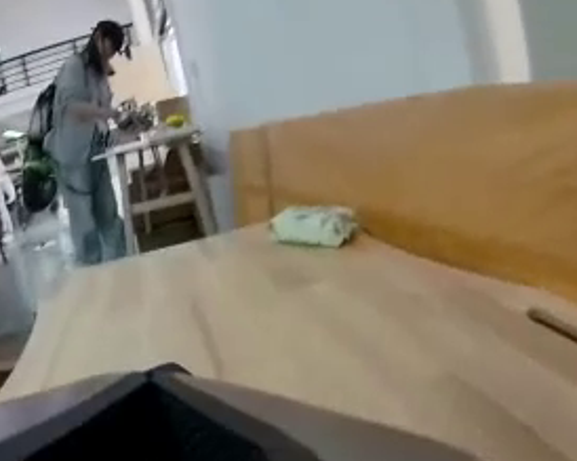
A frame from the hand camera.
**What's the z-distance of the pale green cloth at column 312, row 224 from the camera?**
0.691 m

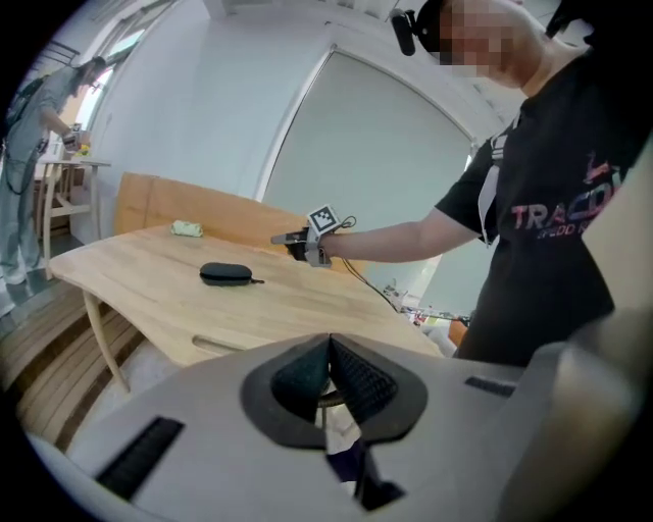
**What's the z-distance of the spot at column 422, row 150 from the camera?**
1.061 m

